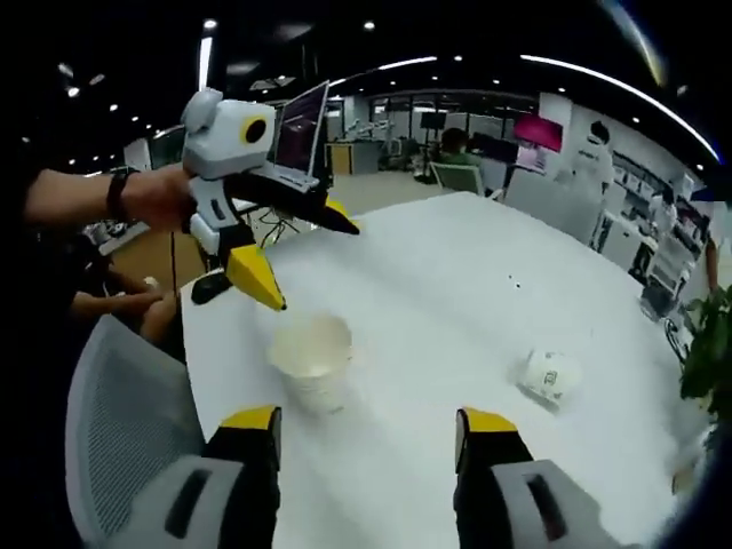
Query: Say which is nearer to the lens: pixel <539, 437> or the laptop at <300, 126>.
Result: pixel <539, 437>
Query: From where this photo was taken, how far away is pixel <347, 412>?
Result: around 0.260 m
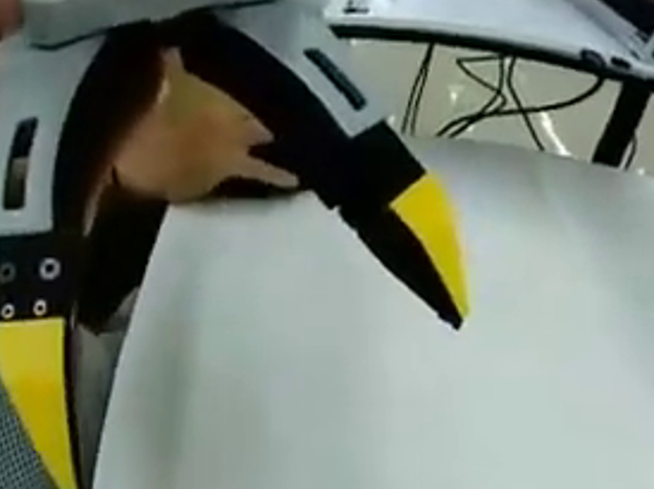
Query: Say which is nearer to the lens: pixel <550, 141> or pixel <602, 153>.
Result: pixel <602, 153>
Query: From where this photo was taken, how far away is pixel <445, 421>?
Result: around 0.267 m
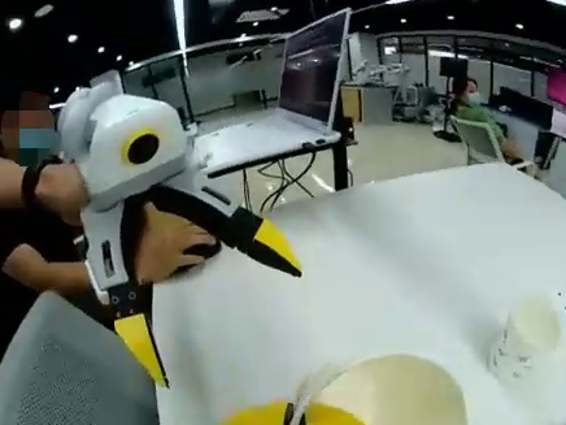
Query: Say which is nearer to the lens: pixel <99, 76> or the laptop at <309, 65>.
Result: the laptop at <309, 65>
Query: From where this photo was taken, how far away is pixel <419, 138>?
Result: around 3.639 m
